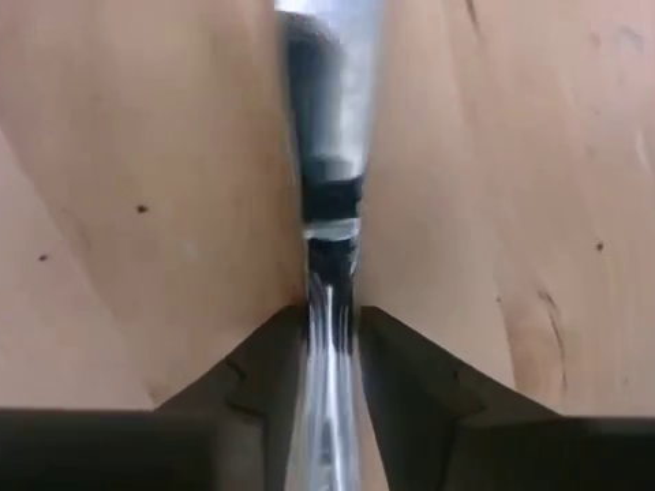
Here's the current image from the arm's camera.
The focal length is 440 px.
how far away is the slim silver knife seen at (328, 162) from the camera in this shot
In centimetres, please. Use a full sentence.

From the viewpoint of this photo, the slim silver knife seen at (328, 162) is 8.0 centimetres away.

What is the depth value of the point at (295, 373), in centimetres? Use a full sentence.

In camera coordinates, the point at (295, 373) has a depth of 8.7 centimetres.

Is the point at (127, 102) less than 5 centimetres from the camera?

No

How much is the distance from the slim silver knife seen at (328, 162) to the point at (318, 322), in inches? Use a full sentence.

A straight line from the slim silver knife seen at (328, 162) to the point at (318, 322) would be 1.3 inches long.

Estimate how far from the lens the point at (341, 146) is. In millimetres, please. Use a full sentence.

The point at (341, 146) has a depth from the camera of 79 millimetres.

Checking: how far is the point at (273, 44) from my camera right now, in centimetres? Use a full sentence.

The range from the camera to the point at (273, 44) is 7.2 centimetres.

